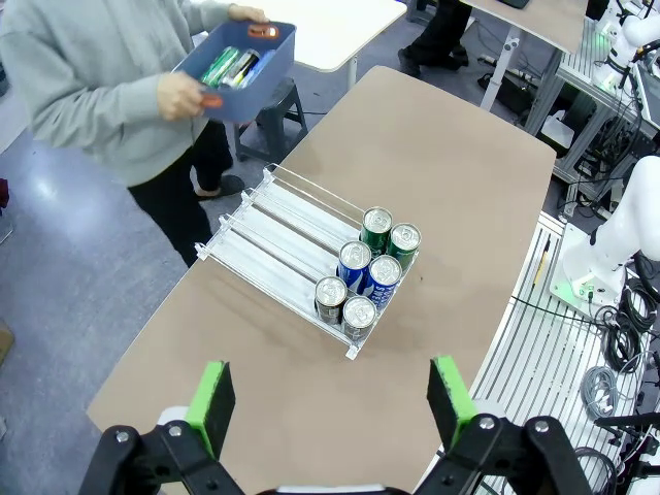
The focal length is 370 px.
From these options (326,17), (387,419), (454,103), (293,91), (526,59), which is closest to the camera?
(387,419)

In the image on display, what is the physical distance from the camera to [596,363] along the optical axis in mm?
771

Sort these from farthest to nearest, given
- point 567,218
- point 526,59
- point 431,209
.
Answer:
point 526,59, point 567,218, point 431,209

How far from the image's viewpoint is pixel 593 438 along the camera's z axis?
68.1cm

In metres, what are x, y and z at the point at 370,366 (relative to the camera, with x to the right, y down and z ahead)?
(0.070, 0.212, 0.652)

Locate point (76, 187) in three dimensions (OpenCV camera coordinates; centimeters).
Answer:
(-159.5, -39.3, 191.5)

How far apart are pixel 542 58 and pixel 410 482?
11.060ft

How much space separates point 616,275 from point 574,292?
12.7cm

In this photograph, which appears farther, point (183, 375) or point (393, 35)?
point (393, 35)

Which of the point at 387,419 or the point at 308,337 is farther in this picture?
the point at 308,337

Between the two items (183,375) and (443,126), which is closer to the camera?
(183,375)

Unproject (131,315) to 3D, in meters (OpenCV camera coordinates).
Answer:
(-0.960, 0.311, 1.582)

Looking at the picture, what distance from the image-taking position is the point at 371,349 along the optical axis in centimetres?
66.7

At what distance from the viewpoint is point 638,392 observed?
0.71 meters

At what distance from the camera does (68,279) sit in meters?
1.64

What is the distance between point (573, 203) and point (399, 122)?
152.9cm

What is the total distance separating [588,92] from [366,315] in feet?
5.27

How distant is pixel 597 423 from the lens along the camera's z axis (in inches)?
25.36

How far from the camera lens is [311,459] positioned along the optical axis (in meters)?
0.58

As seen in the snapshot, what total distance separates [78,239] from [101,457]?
2.16 m

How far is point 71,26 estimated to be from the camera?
0.46m

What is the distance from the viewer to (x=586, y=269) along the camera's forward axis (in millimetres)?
800

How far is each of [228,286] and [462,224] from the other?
0.51 metres
